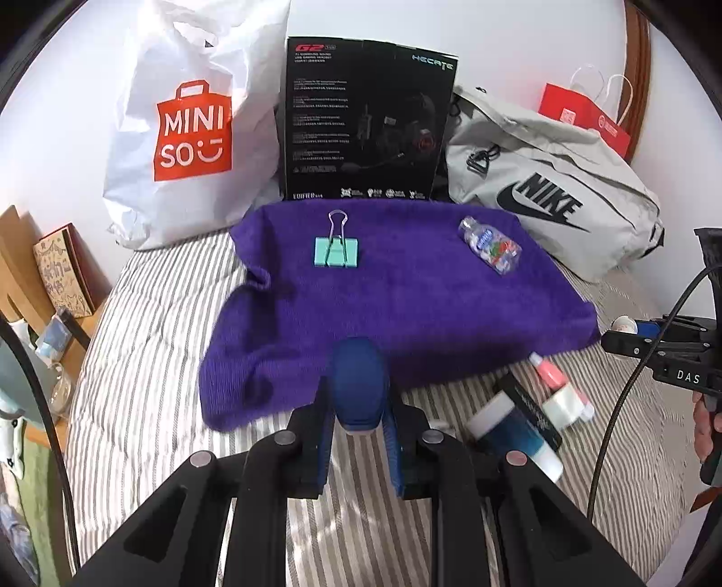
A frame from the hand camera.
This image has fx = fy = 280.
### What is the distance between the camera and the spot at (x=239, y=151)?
Estimated at 23 centimeters.

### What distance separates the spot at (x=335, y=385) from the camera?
Approximately 9 centimeters.

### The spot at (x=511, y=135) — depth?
Somewhere near 28 centimeters.

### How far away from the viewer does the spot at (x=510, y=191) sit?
It's about 31 centimeters away.

